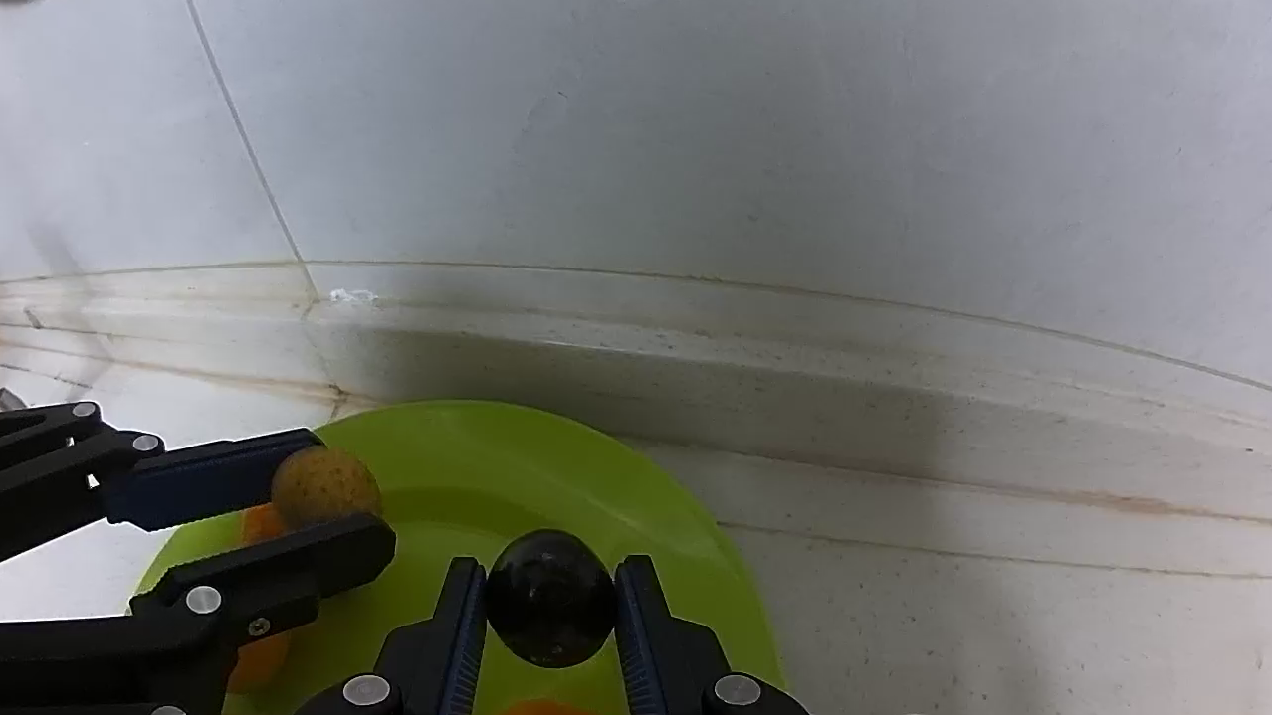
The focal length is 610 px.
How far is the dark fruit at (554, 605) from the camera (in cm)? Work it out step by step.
Physical size ≈ 2.6 cm
Endpoints: (507, 547), (593, 653)
Size in the image = sqrt((593 - 507)^2 + (653 - 547)^2) = 136 px
Depth = focal length * physical size / size in the image = 610 * 2.6 / 136 = 11.7 cm
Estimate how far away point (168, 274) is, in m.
0.260
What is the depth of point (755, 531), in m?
0.189
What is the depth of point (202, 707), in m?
0.081
